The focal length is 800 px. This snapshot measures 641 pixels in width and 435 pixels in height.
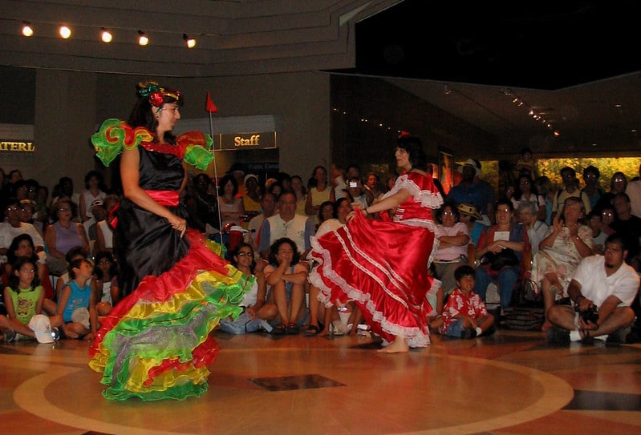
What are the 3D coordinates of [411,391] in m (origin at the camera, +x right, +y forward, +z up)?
(0.50, 4.47, -0.97)

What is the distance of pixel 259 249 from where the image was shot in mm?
8914

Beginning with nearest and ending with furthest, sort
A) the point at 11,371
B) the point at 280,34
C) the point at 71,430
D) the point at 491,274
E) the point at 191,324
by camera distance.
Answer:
the point at 71,430
the point at 191,324
the point at 11,371
the point at 491,274
the point at 280,34

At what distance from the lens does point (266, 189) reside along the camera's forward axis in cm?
1017

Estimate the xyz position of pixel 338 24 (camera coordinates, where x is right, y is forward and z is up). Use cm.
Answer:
(25, 1138, 274)

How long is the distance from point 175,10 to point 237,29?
93cm

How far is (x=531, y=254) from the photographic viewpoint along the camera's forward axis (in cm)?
845

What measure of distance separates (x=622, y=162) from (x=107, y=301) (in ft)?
43.1

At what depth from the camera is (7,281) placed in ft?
26.1

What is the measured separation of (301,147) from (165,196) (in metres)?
8.00

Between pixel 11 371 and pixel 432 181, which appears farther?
pixel 432 181

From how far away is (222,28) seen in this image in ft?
39.0

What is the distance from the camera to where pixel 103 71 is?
12469 millimetres

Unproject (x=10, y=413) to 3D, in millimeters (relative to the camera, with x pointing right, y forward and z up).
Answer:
(-1530, 3965, -969)

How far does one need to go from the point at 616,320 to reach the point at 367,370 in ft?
8.81

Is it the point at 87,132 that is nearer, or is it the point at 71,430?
the point at 71,430

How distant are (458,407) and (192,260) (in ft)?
5.23

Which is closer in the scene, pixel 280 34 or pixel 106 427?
pixel 106 427

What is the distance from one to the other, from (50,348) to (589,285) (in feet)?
15.2

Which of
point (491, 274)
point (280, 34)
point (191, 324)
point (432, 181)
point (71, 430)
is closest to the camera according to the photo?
point (71, 430)

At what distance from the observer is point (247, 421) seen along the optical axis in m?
3.72

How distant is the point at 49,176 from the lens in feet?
42.1

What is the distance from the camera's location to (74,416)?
388 centimetres
